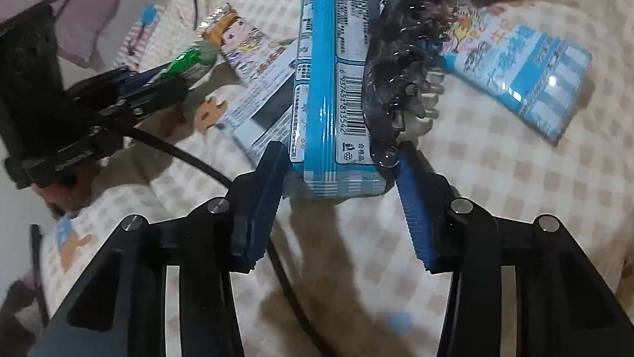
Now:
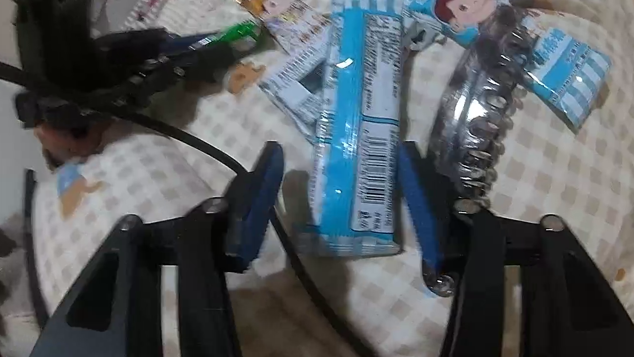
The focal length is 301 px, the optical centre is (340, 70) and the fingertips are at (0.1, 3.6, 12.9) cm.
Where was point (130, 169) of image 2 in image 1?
[113, 221]
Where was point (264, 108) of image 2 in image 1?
[226, 147]
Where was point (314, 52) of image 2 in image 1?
[266, 86]
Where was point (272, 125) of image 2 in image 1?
[234, 164]
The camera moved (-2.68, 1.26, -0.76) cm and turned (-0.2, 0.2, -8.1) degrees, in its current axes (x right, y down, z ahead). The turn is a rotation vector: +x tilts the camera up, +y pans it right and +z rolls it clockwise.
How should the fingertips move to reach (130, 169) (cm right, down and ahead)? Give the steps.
Same point in image 1: (113, 221)
Lens distortion: too large to triangulate
Depth ≈ 12.3 cm
Right of the camera ≈ -11.0 cm
Down from the camera ≈ 5.1 cm
Offset = (right, down, depth) − fingertips = (-11.0, 5.1, 12.3) − (0.1, 3.6, 12.9) = (-11.1, 1.5, -0.6) cm
If I closed now, would that point be between the fingertips? no
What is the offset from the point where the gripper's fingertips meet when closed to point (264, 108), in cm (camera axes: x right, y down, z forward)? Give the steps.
Same point in image 1: (226, 147)
Lens distortion: too large to triangulate
Depth ≈ 16.5 cm
Right of the camera = (x − centre x) × depth ÷ focal length = (264 − 340) × 16.5 ÷ 301 = -4.2 cm
Down from the camera = (y − centre y) × depth ÷ focal length = (108 − 70) × 16.5 ÷ 301 = 2.1 cm
Offset = (right, down, depth) − fingertips = (-4.2, 2.1, 16.5) − (0.1, 3.6, 12.9) = (-4.3, -1.5, 3.6) cm
If I closed now, would that point be between the fingertips? no
